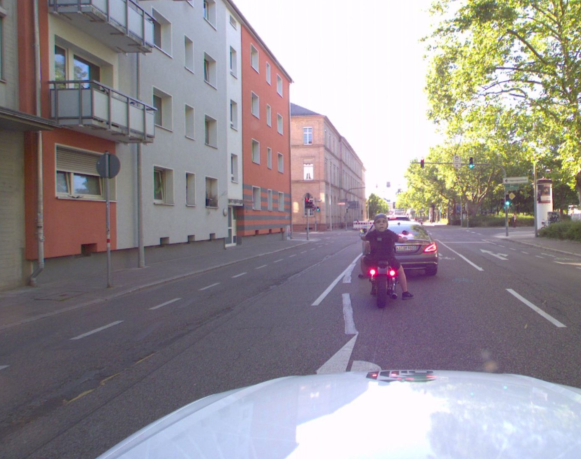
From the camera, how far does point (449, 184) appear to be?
5504 cm

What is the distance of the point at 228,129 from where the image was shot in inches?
863

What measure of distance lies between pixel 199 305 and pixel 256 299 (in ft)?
3.35

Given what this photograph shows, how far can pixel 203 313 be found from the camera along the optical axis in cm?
778

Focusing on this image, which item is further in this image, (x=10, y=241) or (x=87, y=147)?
(x=87, y=147)

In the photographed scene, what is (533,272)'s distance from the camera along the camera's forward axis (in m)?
9.80

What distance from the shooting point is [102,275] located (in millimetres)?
13105

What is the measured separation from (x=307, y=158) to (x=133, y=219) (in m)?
36.4

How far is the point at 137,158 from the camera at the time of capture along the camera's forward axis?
14.8 m

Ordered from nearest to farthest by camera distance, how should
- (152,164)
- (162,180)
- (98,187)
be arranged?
(98,187) < (152,164) < (162,180)

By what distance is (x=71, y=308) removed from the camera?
9.24m

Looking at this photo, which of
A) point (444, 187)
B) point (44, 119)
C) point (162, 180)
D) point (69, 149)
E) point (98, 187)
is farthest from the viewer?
point (444, 187)

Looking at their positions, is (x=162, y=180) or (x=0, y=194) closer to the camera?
(x=0, y=194)

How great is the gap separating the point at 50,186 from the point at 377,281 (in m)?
8.86

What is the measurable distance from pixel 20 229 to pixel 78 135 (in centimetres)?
288

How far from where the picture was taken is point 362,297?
22.5 feet

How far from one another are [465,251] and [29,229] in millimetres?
14243

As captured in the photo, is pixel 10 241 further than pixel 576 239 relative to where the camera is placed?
No

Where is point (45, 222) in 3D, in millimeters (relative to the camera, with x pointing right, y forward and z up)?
(-5616, 11667, 204)

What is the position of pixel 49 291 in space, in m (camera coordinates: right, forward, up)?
(-5.04, 10.72, -1.33)

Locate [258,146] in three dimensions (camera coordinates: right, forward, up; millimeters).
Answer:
(-1663, 26075, 5002)

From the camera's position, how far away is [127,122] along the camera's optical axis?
12.6m

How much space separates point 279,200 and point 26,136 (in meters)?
20.4
